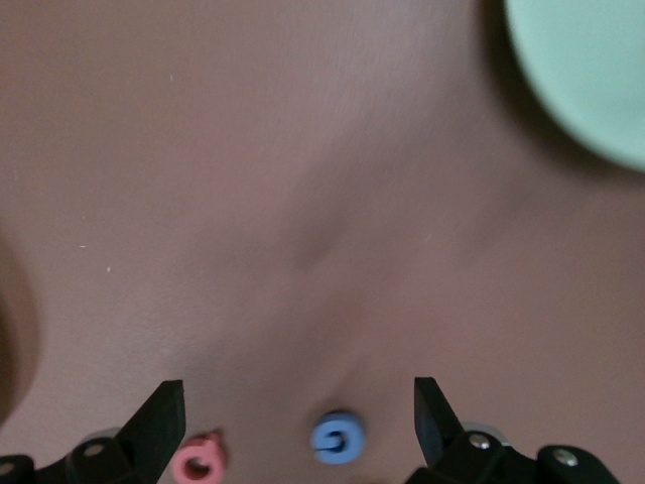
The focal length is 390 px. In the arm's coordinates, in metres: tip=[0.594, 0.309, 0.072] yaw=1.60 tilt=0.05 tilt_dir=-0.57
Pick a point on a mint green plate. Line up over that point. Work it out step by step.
Mint green plate: pixel (578, 47)
Where the gripper would land: (309, 320)
Offset right in the image ≈ 0.152 m
Offset up in the image ≈ 0.156 m
Image right, in the arm's axes = (cos(yaw), sin(yaw)) = (cos(1.60), sin(1.60)) = (-0.029, 1.000)
Image up, in the arm's axes = (-sin(yaw), cos(yaw)) = (-1.000, -0.029)
Move = offset right × image right + offset up × image up = 0.152 × (-0.029, 1.000) + 0.156 × (-1.000, -0.029) = (-0.160, 0.147) m
Target = tip + move = (0.594, 0.309) + (-0.160, 0.147) = (0.434, 0.456) m
Distance to move = √((-0.160)² + 0.147²) = 0.217 m
Lined up before the move (within 0.02 m)? 0.217 ≥ 0.02, so no
